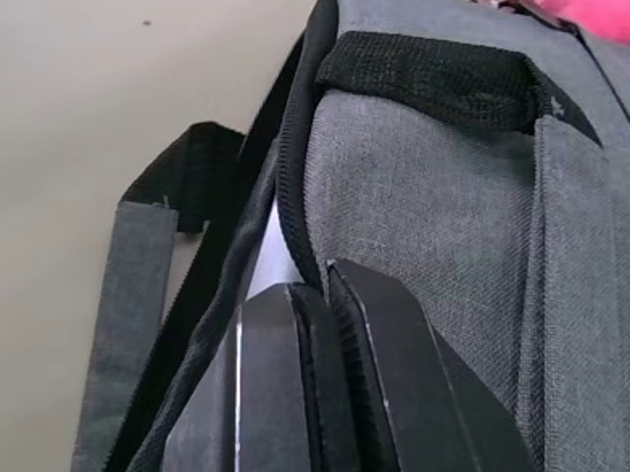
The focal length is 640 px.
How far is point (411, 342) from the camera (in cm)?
6.9
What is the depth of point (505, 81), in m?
0.14
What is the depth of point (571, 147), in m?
0.13
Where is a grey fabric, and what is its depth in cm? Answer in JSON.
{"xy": [139, 260], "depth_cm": 18.7}
